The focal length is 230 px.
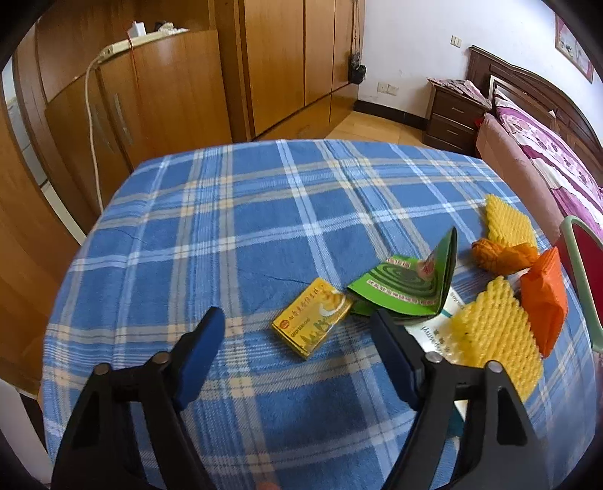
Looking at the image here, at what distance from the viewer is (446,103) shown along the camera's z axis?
3.791 feet

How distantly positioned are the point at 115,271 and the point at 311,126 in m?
1.184

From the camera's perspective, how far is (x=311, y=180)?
0.219 metres

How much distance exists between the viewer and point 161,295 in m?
0.140

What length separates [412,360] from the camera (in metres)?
0.068

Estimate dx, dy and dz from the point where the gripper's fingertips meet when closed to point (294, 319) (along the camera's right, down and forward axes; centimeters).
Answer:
(-0.2, 0.2, -1.2)

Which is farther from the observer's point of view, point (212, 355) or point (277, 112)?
point (277, 112)

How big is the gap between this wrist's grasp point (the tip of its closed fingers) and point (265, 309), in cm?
2.1

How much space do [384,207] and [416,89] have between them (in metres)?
2.040

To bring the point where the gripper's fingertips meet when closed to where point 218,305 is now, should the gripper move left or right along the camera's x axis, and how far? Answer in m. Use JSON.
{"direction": "left", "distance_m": 0.051}

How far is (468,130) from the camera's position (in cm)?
121.2

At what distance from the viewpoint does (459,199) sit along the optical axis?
21.5cm

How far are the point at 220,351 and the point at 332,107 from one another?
4.976ft

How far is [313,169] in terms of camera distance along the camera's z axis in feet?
0.762

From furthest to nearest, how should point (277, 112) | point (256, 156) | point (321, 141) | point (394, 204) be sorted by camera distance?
1. point (277, 112)
2. point (321, 141)
3. point (256, 156)
4. point (394, 204)

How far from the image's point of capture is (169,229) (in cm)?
17.9

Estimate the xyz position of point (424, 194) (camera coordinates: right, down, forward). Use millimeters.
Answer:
(133, -58, 214)

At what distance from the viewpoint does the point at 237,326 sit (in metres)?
0.131

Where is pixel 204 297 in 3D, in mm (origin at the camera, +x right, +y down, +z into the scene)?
(-62, 32, 142)

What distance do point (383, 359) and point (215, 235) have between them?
14.7 cm

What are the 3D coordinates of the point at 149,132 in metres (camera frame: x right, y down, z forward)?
(-0.389, -0.305, 0.455)

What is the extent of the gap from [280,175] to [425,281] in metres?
0.166

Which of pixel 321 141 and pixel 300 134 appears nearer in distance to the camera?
pixel 321 141

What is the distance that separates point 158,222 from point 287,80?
82.1 centimetres

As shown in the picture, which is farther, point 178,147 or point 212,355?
point 178,147

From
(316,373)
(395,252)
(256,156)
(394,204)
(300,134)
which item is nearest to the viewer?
(316,373)

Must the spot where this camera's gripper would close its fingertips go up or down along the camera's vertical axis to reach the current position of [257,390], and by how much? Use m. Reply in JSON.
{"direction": "down", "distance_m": 0.042}
